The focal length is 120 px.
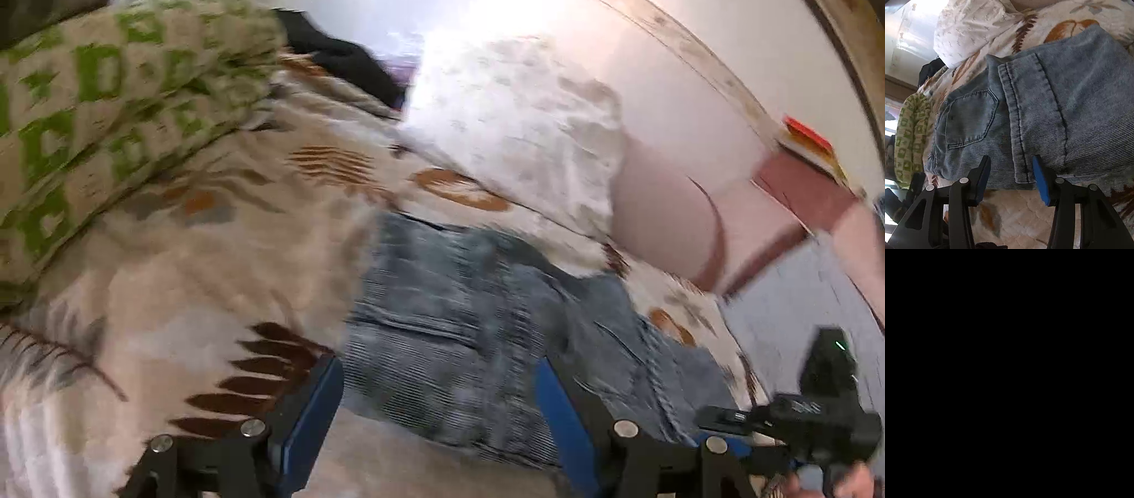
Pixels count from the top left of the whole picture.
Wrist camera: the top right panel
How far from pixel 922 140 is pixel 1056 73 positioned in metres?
0.568

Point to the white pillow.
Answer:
(973,28)

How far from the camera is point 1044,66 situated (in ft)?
0.444

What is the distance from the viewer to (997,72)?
0.175 metres

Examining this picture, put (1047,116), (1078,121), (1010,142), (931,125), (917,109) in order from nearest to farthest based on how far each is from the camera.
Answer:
(1078,121)
(1047,116)
(1010,142)
(931,125)
(917,109)

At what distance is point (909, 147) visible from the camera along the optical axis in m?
0.368

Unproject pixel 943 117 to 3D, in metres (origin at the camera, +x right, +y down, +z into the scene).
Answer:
(-0.142, -0.016, 0.225)

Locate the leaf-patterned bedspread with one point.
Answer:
(1030, 214)

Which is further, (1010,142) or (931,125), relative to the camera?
(931,125)

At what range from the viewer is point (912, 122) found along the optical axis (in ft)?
1.384

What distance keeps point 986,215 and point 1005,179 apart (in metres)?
0.092

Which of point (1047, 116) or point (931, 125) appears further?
point (931, 125)

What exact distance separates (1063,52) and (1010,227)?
0.250 m

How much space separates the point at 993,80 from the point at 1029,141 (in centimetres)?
11.4

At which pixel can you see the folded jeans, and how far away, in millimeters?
[1078,107], 101 millimeters

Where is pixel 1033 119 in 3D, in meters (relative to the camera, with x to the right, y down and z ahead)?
(0.027, -0.005, 0.129)

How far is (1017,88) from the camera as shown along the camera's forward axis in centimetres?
15.1

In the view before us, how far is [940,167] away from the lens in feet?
0.671

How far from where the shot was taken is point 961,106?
0.222m

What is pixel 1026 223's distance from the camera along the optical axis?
4.41 inches
